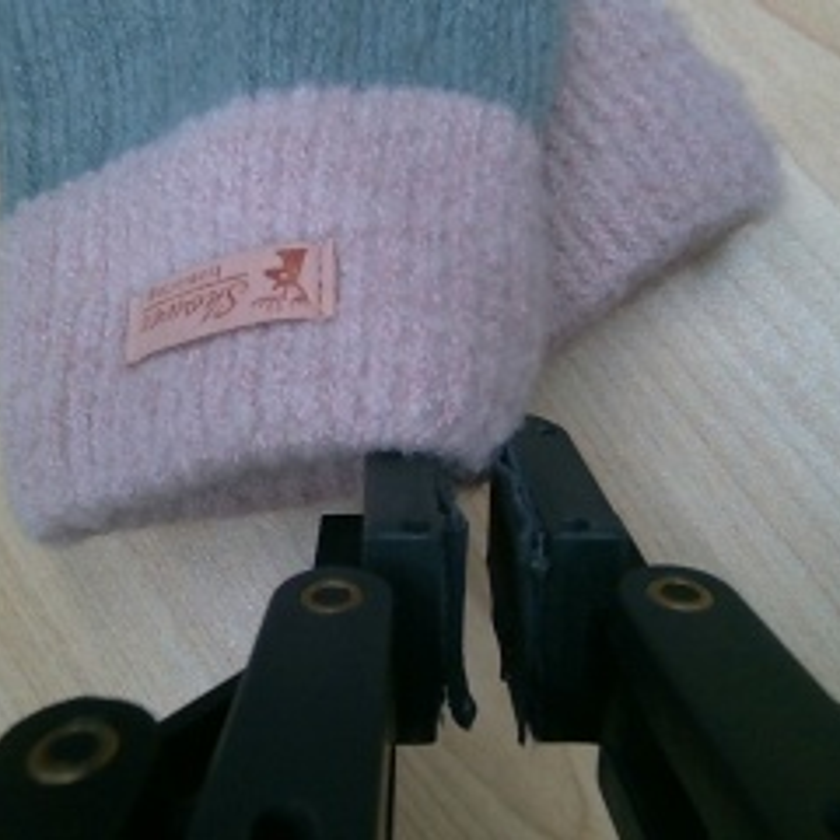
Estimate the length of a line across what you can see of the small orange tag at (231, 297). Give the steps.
Real size ≈ 3.0 cm
Edge pixels: (132, 320), (334, 274)
Apparent size = √((334 − 132)² + (320 − 274)²) = 207 px
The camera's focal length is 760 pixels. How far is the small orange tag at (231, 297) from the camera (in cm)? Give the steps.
Depth = focal length × real size / apparent size = 760 × 3.0 / 207 = 11.0 cm
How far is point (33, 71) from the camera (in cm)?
12.4
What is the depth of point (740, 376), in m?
0.13
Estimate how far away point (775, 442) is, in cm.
12.5
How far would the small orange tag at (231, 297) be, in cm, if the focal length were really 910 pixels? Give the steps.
Depth = focal length × real size / apparent size = 910 × 3.0 / 207 = 13.2 cm
